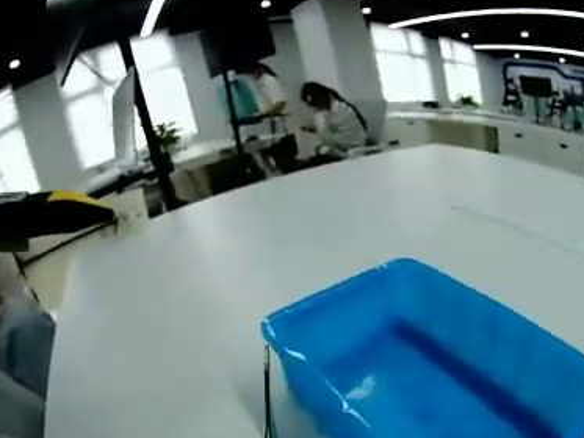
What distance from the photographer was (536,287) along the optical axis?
25.5 cm

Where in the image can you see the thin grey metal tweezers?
(266, 388)

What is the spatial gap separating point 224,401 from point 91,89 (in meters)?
4.454

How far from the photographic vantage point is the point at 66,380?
0.217 metres

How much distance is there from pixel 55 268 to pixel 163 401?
3.640 m

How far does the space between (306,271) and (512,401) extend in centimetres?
23.8

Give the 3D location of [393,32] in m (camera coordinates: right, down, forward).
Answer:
(1.746, -3.339, 4.873)

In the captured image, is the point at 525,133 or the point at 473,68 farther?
the point at 473,68

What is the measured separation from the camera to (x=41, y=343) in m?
0.600

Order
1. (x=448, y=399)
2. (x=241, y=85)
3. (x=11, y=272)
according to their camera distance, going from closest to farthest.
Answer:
(x=448, y=399), (x=11, y=272), (x=241, y=85)

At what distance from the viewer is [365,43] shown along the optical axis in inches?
148.16

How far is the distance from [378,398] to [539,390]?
0.330 ft

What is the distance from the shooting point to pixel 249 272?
1.168 ft

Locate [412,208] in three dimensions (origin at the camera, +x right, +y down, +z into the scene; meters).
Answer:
(0.183, -0.022, 0.483)

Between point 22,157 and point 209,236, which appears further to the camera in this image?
point 22,157

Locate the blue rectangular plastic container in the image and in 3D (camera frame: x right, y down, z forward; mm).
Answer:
[365, 346], at (53, 87, 215)

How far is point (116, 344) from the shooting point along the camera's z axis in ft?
0.859

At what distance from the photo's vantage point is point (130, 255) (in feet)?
1.598

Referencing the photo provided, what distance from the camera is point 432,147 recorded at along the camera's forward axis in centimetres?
103.7
